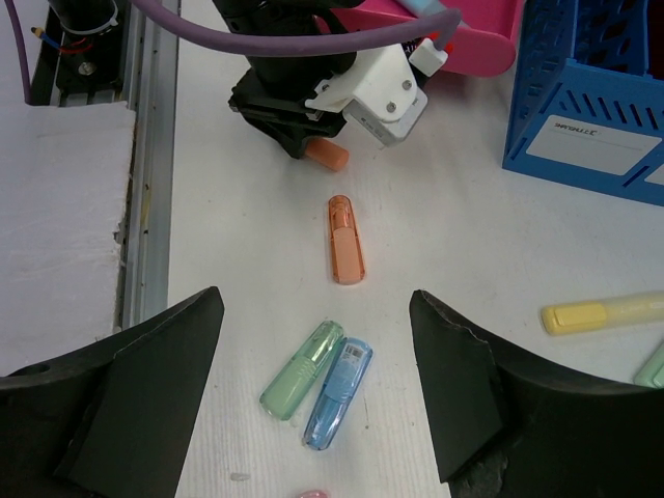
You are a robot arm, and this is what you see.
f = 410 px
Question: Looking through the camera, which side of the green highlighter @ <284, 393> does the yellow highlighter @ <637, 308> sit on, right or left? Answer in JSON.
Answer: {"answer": "right"}

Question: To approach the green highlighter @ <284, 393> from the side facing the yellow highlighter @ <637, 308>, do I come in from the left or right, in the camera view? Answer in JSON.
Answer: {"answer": "right"}

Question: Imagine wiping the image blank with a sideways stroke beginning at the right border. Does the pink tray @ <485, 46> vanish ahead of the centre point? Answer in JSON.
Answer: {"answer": "yes"}

